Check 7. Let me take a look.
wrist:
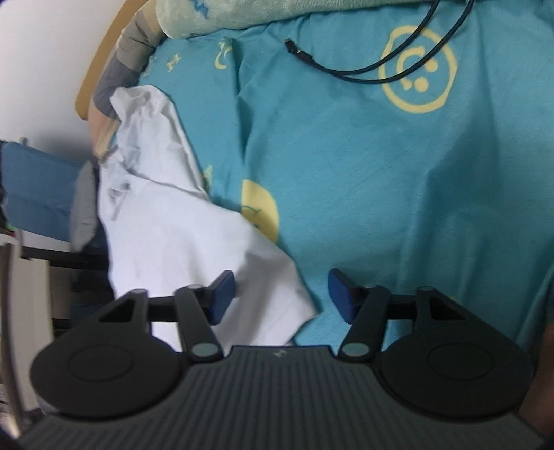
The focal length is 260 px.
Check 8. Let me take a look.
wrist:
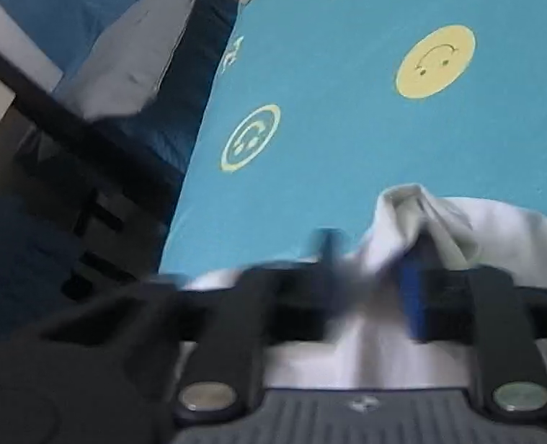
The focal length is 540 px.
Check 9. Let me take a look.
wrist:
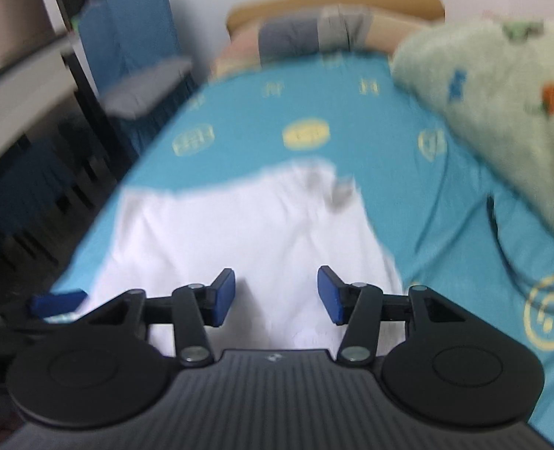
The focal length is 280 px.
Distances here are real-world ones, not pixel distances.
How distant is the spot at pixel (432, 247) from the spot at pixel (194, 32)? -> 125.2 centimeters
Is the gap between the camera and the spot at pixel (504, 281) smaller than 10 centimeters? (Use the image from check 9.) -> No
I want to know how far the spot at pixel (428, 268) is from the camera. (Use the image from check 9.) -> 20.2 centimeters
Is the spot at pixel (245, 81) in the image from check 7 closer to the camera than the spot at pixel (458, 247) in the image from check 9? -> No
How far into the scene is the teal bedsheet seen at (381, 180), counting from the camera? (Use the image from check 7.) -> 15.5 centimeters
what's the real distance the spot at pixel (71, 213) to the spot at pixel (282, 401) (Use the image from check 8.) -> 157.8 centimeters
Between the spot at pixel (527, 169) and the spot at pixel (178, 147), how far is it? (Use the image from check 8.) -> 80.3 centimeters
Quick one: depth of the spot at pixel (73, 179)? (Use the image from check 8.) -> 148.0 centimeters
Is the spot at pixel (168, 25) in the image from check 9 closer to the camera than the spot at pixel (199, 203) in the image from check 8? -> No
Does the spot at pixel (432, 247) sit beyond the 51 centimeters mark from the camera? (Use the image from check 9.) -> No
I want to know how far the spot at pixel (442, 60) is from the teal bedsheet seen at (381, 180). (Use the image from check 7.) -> 10.4 centimeters
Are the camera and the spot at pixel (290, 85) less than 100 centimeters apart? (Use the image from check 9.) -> Yes
